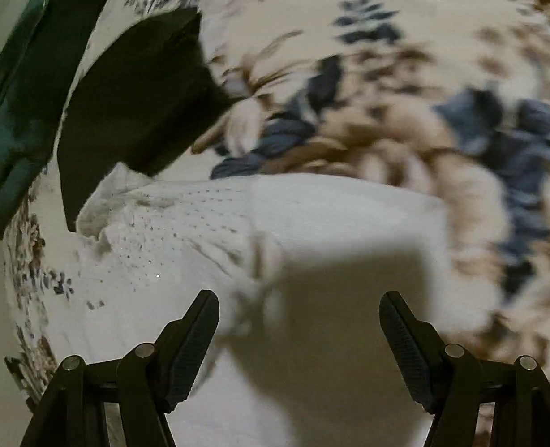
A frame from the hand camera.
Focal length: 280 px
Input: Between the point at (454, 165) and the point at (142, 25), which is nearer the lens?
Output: Of the point at (454, 165) and the point at (142, 25), the one nearer the lens is the point at (454, 165).
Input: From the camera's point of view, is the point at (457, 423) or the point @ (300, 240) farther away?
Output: Between the point at (457, 423) and the point @ (300, 240), the one that lies farther from the camera is the point @ (300, 240).
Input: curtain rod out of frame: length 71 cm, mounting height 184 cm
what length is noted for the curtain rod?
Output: The curtain rod's length is noted as 71 cm.
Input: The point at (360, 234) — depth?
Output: Along the camera's viewing axis, the point at (360, 234) is 6.6 inches out.
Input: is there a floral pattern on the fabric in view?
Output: Yes, it's printed with flowers and leaves.
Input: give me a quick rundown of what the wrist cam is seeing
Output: Pale, rumpled cloth lies on a fabric printed with brown and dark blue flowers, with a plain dark patch near the upper left. Black gripper fingers come in from the bottom edge, and the right side of the view is blurry.
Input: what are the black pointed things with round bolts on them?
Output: gripper fingers
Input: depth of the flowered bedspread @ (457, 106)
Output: The distance between the camera and the flowered bedspread @ (457, 106) comes out to 5.9 inches.
